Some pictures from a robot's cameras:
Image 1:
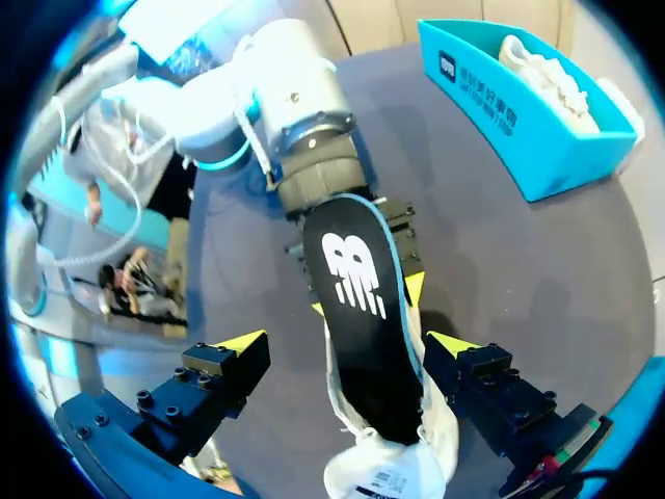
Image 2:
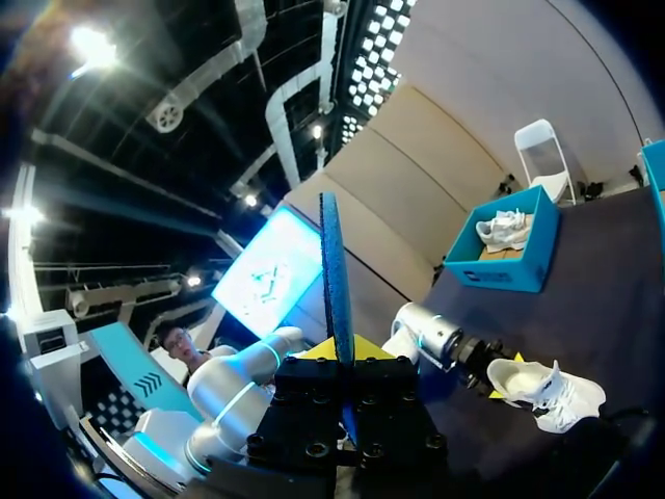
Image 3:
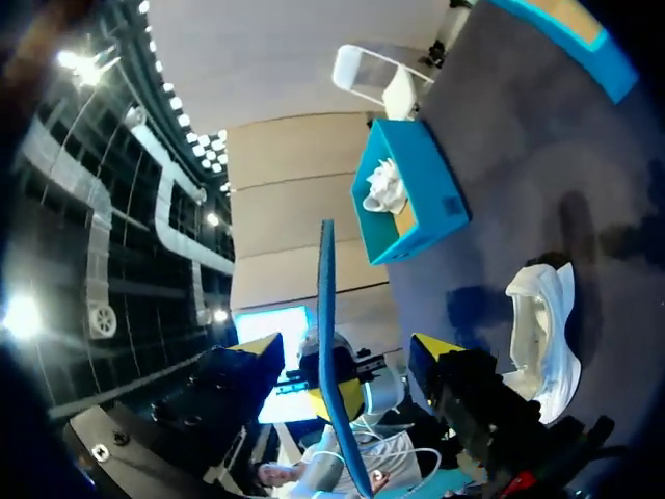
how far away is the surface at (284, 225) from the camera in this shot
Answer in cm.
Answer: 233.2 centimeters
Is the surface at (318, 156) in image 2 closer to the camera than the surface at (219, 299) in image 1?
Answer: no
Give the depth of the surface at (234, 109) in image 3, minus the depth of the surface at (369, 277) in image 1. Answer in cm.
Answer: 110.9 centimeters
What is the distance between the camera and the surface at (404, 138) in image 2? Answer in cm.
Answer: 230.3 centimeters
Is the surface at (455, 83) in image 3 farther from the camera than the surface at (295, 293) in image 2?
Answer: no
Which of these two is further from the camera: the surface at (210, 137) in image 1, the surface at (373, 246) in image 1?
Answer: the surface at (210, 137) in image 1
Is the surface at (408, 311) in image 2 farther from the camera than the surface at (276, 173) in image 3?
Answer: no
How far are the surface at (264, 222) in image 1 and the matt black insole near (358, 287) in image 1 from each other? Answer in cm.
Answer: 26.7 centimeters
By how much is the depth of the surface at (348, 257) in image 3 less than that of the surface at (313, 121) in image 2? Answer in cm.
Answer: 301.0 centimeters
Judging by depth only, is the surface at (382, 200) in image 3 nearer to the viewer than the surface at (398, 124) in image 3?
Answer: no
